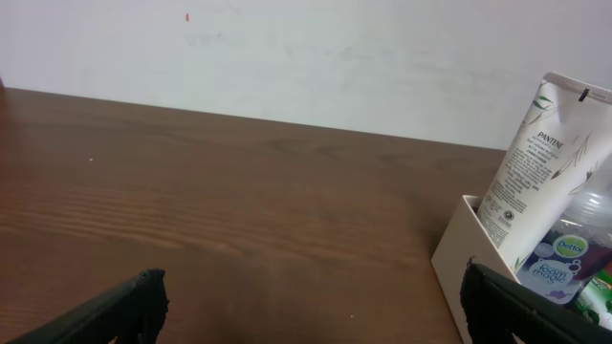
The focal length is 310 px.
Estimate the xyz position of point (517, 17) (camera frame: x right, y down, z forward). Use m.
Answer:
(0.351, -0.261, 0.516)

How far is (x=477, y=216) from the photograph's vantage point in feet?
0.92

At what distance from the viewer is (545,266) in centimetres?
27.7

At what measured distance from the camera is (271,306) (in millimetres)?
276

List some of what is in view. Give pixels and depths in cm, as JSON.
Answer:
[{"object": "tube", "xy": [535, 158], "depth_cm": 23.2}, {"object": "white wall", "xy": [288, 48], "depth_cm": 55.0}, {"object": "bottle", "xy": [573, 243], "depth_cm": 26.0}]

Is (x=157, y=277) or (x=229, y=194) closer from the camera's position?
(x=157, y=277)

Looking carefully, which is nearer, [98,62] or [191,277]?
[191,277]

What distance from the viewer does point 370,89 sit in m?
0.58

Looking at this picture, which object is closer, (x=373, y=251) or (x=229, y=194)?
(x=373, y=251)

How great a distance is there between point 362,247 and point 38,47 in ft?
2.20

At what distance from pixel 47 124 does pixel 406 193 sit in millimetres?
580

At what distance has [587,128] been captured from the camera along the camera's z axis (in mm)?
203

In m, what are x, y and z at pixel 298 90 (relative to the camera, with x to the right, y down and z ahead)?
(-0.019, -0.157, 0.590)

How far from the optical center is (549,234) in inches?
10.46

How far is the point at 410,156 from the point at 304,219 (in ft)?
0.92

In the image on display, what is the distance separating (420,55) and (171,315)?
54.0 centimetres

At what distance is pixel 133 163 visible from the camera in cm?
43.5

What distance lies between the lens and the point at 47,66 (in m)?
0.58
